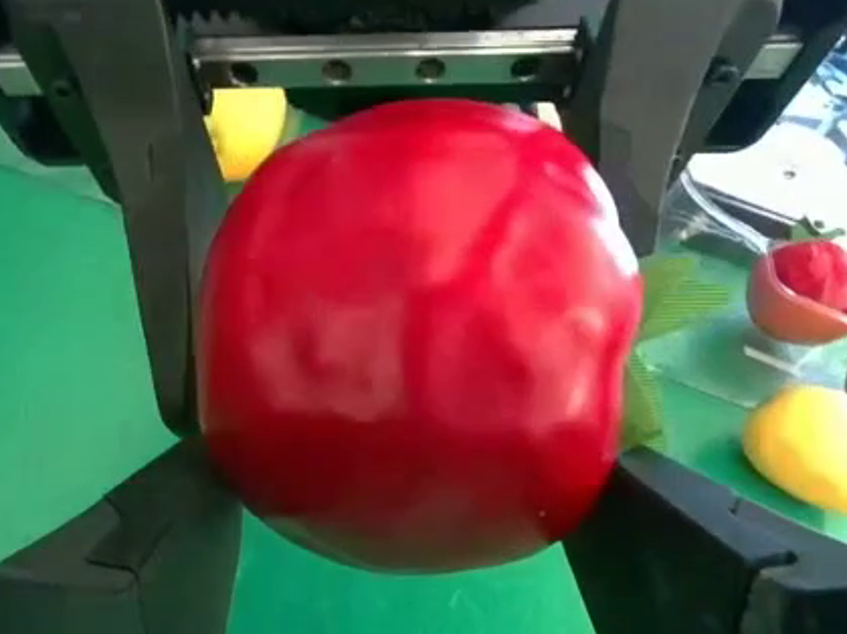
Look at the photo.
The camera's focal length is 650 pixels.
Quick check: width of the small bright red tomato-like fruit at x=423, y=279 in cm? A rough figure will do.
approximately 5 centimetres
